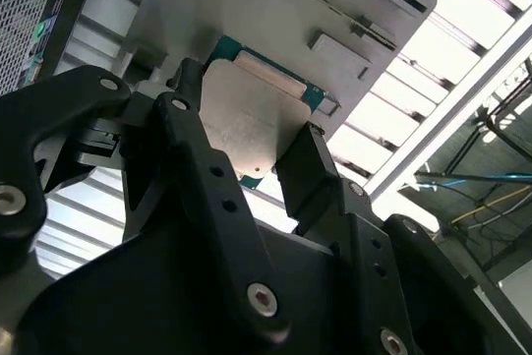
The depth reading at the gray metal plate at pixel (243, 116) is fourteen centimetres.
